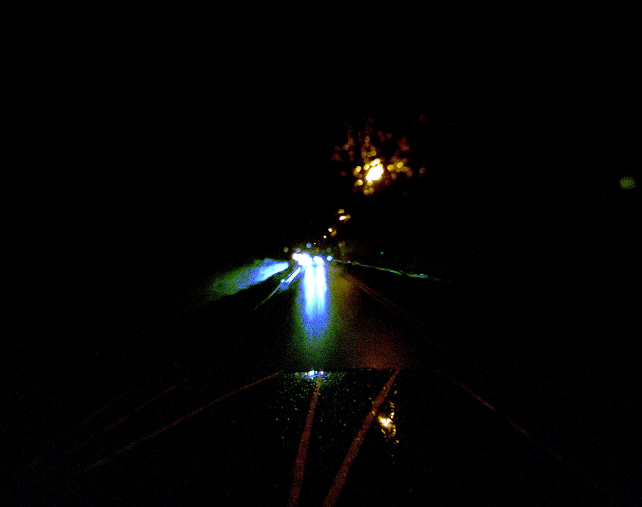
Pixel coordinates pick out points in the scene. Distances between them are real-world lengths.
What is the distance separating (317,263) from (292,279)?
15.2 metres

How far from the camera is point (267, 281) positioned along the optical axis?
1310 centimetres

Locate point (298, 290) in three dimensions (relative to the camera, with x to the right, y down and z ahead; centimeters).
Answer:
(-110, 160, 1038)

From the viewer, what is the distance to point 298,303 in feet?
25.5

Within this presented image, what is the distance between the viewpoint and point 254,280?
1069cm

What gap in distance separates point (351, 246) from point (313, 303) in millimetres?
35179

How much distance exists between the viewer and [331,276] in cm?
1615

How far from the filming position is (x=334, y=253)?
2946 inches

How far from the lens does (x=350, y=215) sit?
1930cm

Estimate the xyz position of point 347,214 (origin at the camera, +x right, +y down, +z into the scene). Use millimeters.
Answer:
(2234, -3678, 19834)

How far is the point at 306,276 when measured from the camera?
16.8 meters

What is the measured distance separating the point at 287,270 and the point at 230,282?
45.1 feet

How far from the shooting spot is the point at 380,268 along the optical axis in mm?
20649

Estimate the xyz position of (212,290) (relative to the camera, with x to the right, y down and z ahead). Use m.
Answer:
(-3.20, 0.99, 6.58)

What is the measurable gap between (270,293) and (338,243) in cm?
5881

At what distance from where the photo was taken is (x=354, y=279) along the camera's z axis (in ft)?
44.0

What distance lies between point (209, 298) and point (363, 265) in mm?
22083
